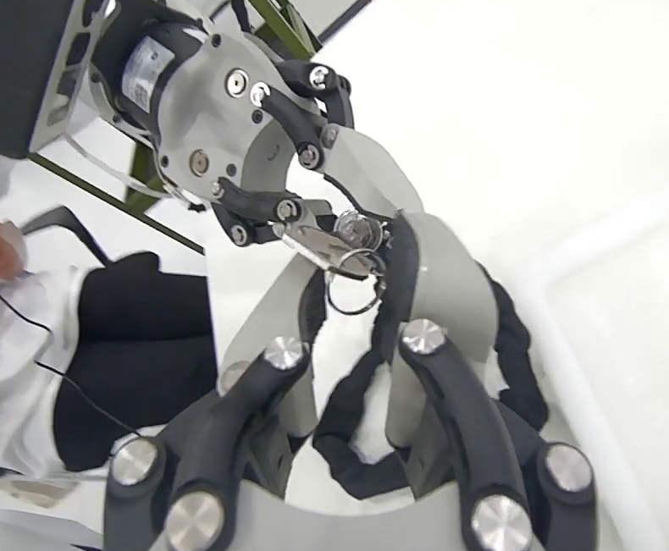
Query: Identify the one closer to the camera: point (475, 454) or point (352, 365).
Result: point (475, 454)
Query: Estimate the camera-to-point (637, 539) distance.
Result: 164 millimetres
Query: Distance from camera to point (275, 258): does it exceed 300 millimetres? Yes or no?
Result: yes
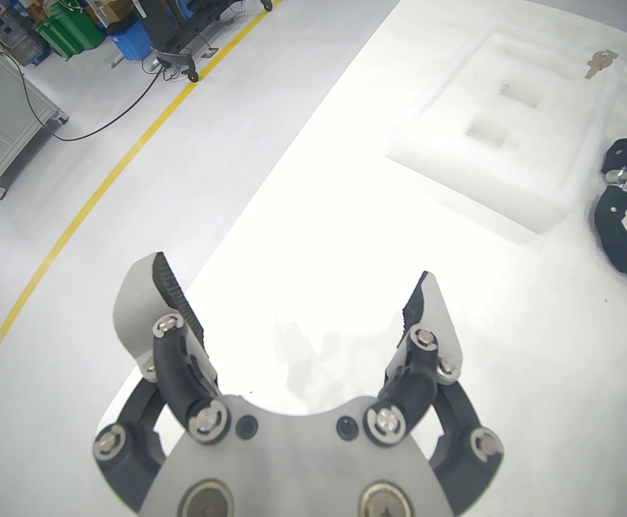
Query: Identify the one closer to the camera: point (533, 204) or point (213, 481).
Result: point (213, 481)
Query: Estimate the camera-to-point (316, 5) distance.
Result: 1691 millimetres
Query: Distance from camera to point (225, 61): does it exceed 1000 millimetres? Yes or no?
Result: yes
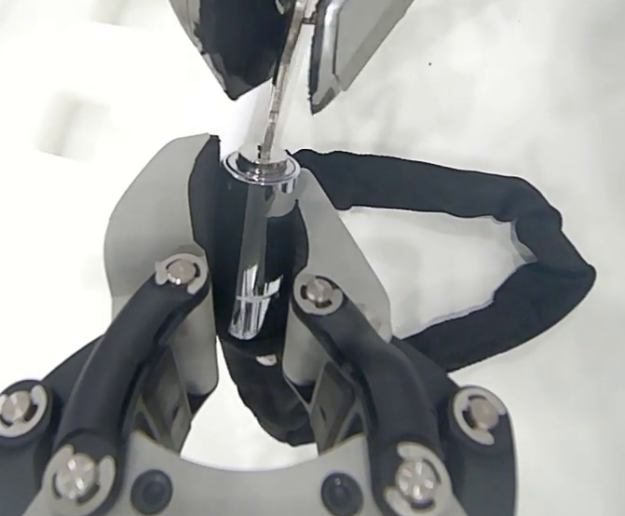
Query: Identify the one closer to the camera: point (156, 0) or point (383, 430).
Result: point (383, 430)
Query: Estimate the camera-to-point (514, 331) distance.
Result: 239 millimetres
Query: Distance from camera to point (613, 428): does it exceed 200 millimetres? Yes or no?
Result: yes
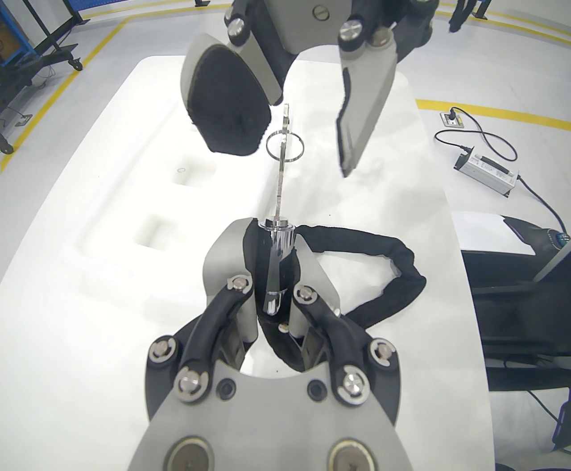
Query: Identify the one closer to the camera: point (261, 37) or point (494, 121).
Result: point (261, 37)
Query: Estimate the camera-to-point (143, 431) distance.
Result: 191 millimetres
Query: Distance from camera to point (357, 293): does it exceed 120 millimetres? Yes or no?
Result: yes
